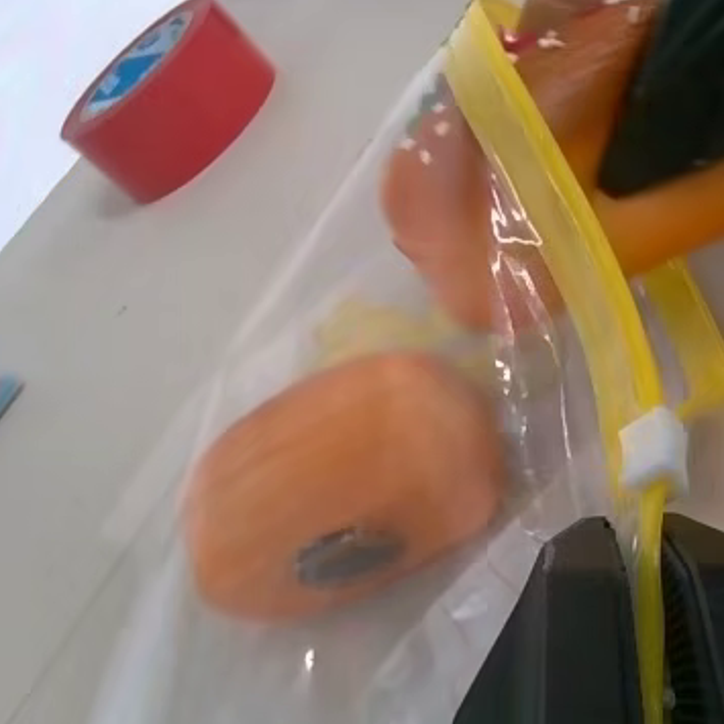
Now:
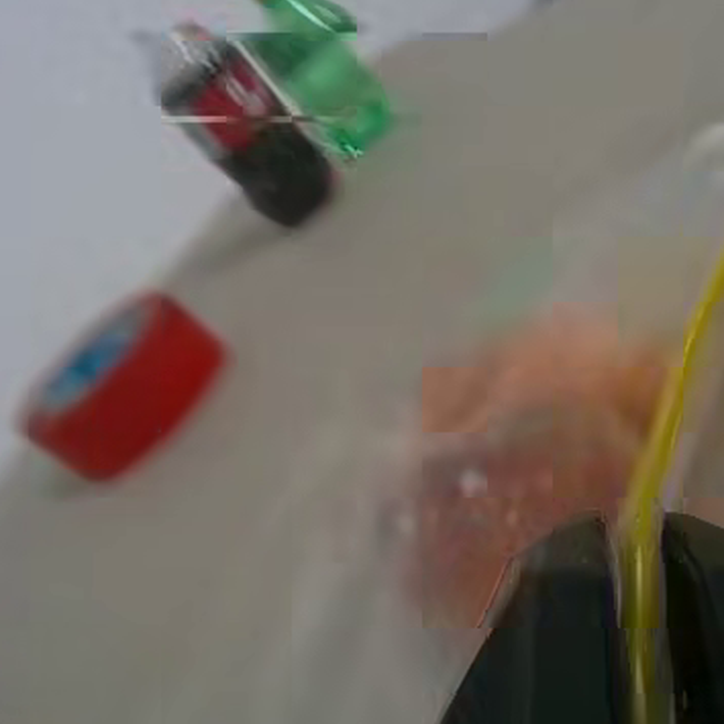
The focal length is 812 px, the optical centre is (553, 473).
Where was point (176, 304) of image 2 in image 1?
[222, 13]
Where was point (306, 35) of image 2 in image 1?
out of view
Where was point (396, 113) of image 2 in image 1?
out of view
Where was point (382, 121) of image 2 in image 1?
out of view
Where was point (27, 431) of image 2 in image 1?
[71, 137]
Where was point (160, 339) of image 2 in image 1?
[204, 49]
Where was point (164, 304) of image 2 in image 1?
[210, 11]
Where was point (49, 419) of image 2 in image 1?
[92, 126]
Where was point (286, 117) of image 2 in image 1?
out of view
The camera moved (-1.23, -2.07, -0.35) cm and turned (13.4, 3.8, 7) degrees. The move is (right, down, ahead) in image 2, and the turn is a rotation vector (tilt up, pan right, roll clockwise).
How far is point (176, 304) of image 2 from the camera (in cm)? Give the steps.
Match in image 1: (222, 13)
Lens distortion: too large to triangulate
Estimated depth ≈ 45.3 cm
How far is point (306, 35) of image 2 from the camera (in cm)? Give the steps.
Match in image 1: out of view, so can't triangulate
Estimated depth ≈ 51.7 cm
